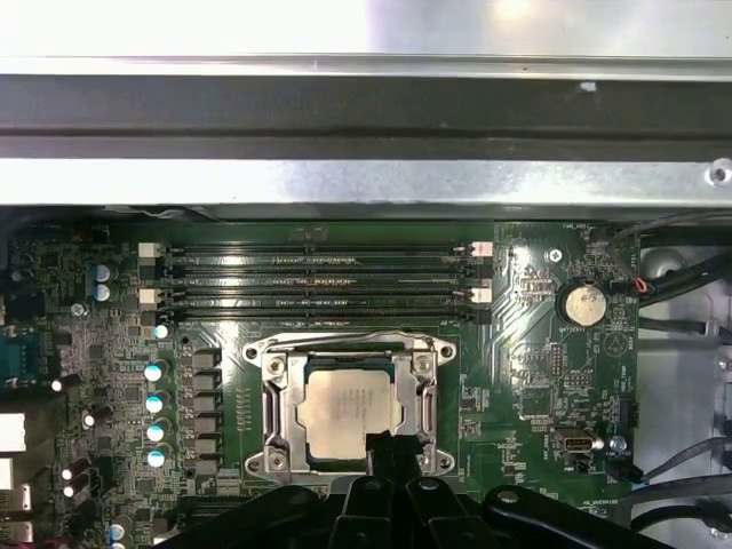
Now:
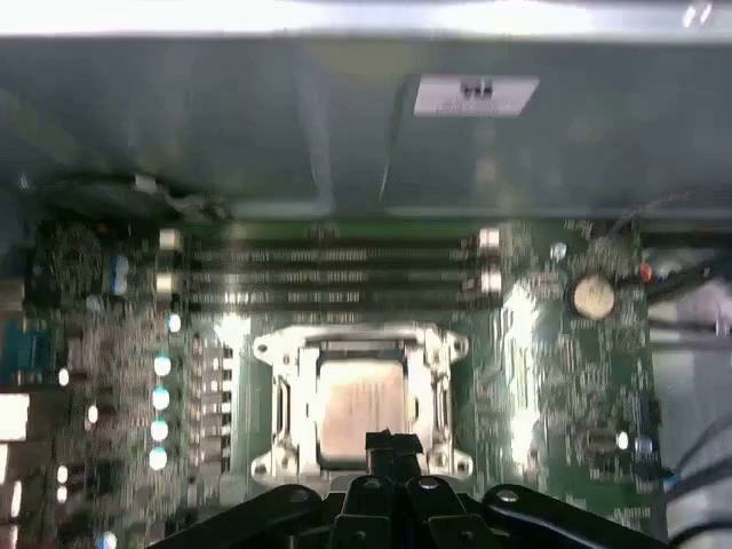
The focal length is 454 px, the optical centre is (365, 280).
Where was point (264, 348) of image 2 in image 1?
[253, 352]
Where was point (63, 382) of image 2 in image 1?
[57, 389]
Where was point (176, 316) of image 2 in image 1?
[163, 325]
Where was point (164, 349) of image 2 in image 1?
[153, 353]
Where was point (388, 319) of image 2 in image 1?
[376, 326]
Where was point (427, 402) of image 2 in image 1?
[412, 406]
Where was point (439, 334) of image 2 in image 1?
[427, 342]
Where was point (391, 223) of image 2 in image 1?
[381, 228]
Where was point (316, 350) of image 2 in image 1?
[304, 357]
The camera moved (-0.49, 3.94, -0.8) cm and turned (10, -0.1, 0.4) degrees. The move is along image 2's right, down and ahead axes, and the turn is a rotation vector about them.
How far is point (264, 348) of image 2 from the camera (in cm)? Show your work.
Match in image 1: (253, 352)
Lens distortion: small
With the camera's turn undone = (253, 352) rotated by (-10, 0.1, -0.4) degrees = (250, 437)
Shift in y = 437 - 348 = 89 px
Pixels from centre = 437 - 280 = 157 px
Depth = (focal length * move down - pixels from centre * move ahead) / shift = (454 * 3.94 - 157 * (-0.8)) / 89 = (1788.76 - (-125.6)) / 89 = 1914.36 / 89 = 21.5 cm
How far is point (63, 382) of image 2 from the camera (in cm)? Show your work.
Match in image 1: (57, 389)
Lens distortion: small
With the camera's turn undone = (57, 389) rotated by (-10, 0.1, -0.4) degrees = (41, 480)
Shift in y = 480 - 382 = 98 px
Pixels from centre = 480 - 280 = 200 px
Depth = (focal length * move down - pixels from centre * move ahead) / shift = (454 * 3.94 - 200 * (-0.8)) / 98 = (1788.76 - (-160)) / 98 = 1948.76 / 98 = 19.9 cm
